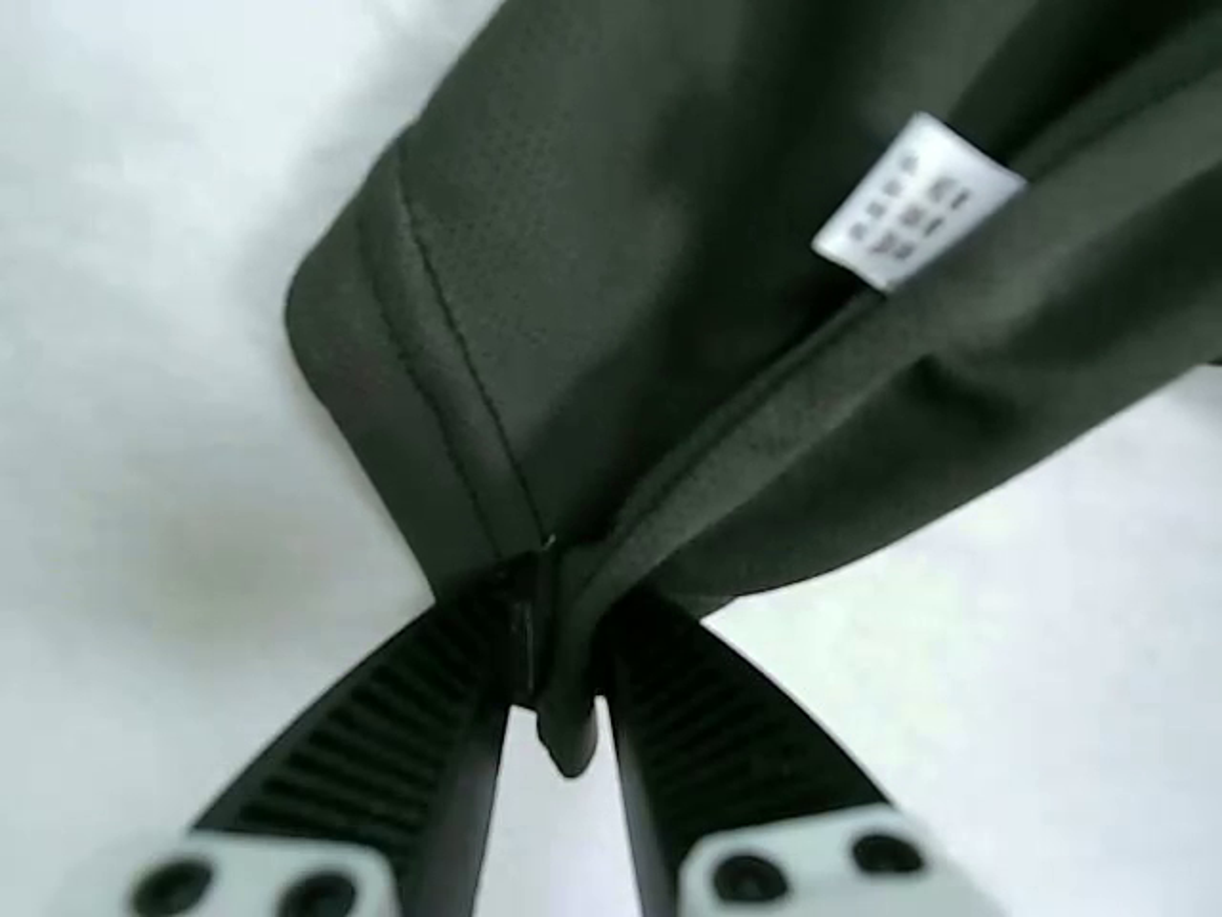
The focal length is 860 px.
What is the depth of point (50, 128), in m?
0.102
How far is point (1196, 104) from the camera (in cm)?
9.0
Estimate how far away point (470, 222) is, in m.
0.100
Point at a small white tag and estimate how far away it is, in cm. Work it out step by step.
Pixel: (917, 190)
Edge pixels: (867, 172), (954, 244)
Size in pixels = sqrt((954 - 867)**2 + (244 - 172)**2) = 113 px
Real size ~ 1.4 cm
Depth = focal length * real size / size in pixels = 860 * 1.4 / 113 = 10.7 cm
